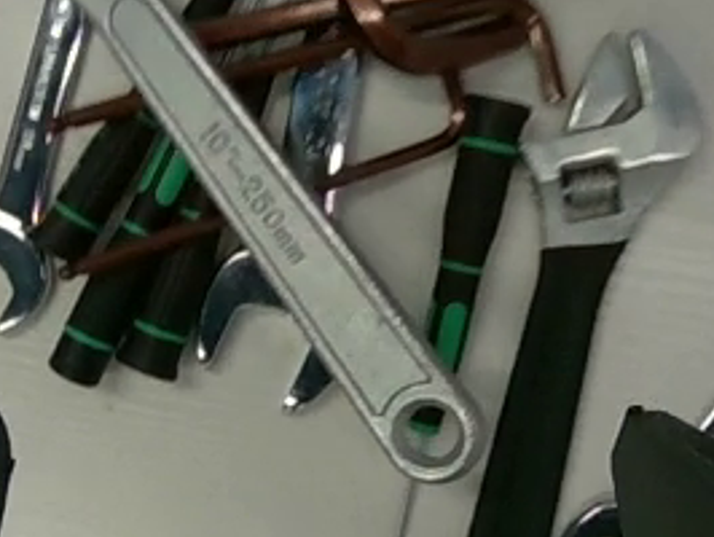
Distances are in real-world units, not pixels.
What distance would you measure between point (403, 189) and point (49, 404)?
12.5 centimetres

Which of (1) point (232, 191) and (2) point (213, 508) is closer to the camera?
(1) point (232, 191)

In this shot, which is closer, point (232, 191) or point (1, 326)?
point (232, 191)

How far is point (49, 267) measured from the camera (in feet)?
1.028

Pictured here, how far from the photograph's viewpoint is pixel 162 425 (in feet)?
1.035

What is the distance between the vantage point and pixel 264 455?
1.032ft

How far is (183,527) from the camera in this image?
317mm

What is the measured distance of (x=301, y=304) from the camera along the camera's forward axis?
29.2 centimetres

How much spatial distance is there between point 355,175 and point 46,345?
106 millimetres

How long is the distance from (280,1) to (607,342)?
5.36 inches

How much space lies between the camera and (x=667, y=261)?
1.007 ft

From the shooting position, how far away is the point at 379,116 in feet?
1.011

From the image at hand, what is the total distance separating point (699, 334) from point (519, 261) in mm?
55

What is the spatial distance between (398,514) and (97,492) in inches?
3.59

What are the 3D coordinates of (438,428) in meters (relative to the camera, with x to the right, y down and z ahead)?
(0.023, 0.046, 0.303)

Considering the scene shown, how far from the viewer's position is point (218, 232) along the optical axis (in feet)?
0.995

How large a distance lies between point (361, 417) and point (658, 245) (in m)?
0.099

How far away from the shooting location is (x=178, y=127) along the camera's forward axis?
289 mm

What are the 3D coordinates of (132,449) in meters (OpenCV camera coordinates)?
(-0.068, 0.055, 0.316)

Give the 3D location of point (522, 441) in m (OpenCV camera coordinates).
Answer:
(0.047, 0.050, 0.305)
